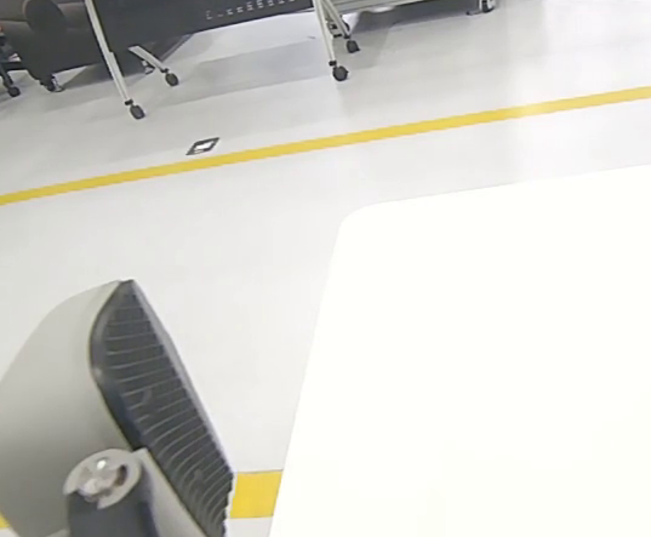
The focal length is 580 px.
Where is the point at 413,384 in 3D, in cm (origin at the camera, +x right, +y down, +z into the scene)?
(5.4, 7.2, 35.8)

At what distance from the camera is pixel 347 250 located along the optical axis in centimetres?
48.0

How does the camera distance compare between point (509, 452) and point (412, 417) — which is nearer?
point (509, 452)

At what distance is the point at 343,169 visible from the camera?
7.049 feet

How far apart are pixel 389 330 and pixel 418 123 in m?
1.990

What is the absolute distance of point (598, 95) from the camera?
2.033m

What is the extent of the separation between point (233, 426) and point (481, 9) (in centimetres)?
260.6

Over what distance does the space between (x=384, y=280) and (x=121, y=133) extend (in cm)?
287.5

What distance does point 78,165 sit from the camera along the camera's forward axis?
2.927 m

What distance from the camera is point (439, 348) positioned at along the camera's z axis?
37.2 centimetres

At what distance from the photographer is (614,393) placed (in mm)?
301

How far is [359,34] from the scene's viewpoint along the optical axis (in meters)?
3.229

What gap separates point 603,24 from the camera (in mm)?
2484

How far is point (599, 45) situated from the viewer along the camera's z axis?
2.333 m

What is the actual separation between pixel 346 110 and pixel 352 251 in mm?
2154

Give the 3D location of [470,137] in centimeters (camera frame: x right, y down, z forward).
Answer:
(51.5, -47.4, 205.5)

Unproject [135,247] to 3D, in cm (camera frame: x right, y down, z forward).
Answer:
(-63.7, -6.7, 219.2)

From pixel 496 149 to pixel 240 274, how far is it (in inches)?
36.88

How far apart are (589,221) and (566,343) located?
4.76 inches
